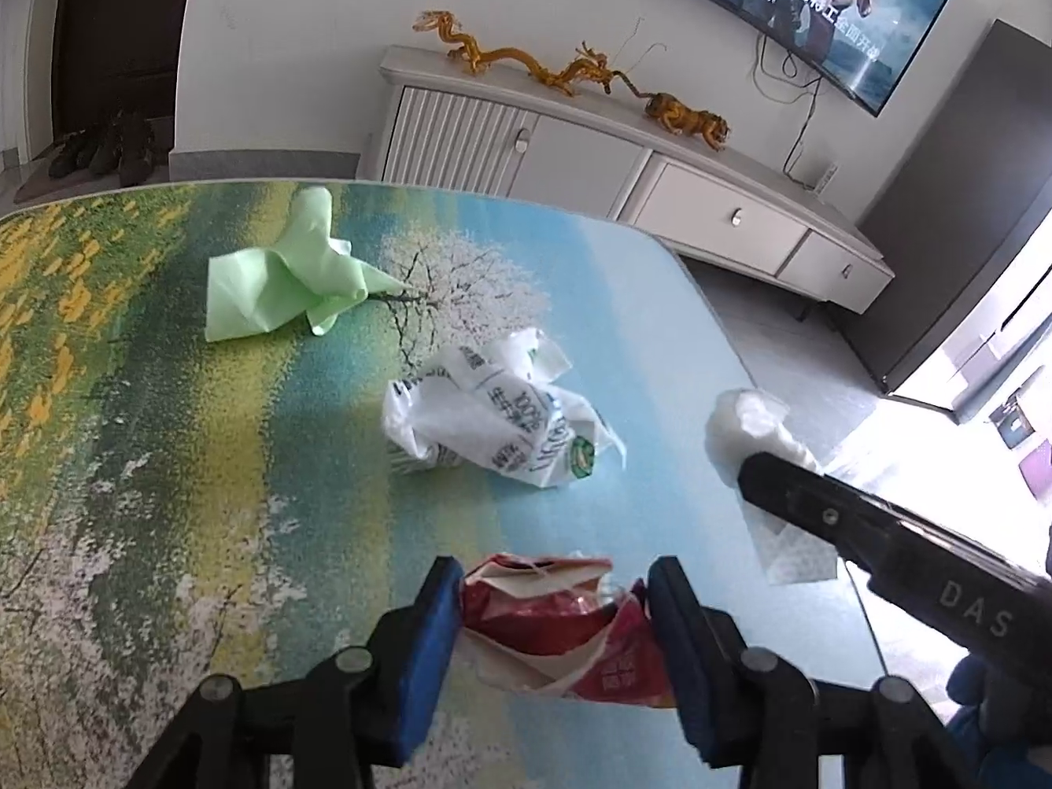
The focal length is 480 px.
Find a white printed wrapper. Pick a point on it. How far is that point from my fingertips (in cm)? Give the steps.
Where the fingertips would meet: pixel (556, 566), depth ≈ 13.1 cm
White printed wrapper: pixel (487, 406), depth ≈ 14.4 cm
Ahead = object depth − fingertip depth = 14.4 − 13.1 = 1.3 cm
Right of the fingertips ≈ -2.1 cm
Down from the fingertips ≈ -4.5 cm
Total distance = √(ahead² + right² + down²) = √(1.3² + (-2.1)² + (-4.5)²) = 5.1 cm
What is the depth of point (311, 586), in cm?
13.3
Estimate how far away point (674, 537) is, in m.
0.196
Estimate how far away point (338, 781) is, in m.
0.048
